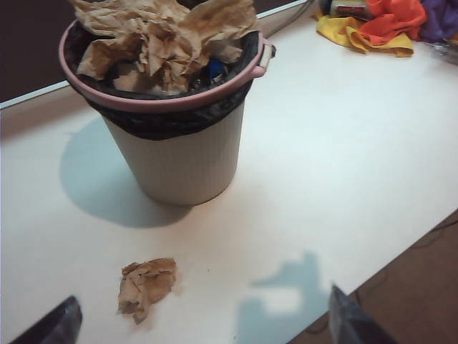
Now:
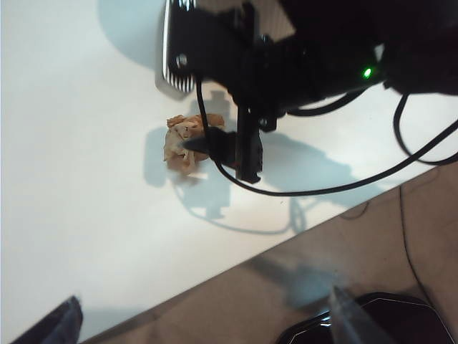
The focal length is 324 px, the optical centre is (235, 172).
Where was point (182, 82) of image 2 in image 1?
moved
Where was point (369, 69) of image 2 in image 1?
moved
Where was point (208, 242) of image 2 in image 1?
out of view
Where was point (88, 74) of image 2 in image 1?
[46, 230]
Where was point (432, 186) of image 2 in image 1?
[384, 288]
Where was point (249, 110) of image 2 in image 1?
moved
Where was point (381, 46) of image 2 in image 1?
moved
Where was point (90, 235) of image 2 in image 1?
out of view
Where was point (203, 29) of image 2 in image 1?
moved
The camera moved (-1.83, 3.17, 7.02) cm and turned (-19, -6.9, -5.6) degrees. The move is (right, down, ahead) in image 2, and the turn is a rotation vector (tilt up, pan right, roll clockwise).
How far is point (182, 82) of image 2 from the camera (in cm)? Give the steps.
In image 1: it moved, so can't triangulate
Depth ≈ 23.6 cm
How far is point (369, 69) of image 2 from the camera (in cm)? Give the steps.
In image 1: it moved, so can't triangulate
Depth ≈ 21.2 cm
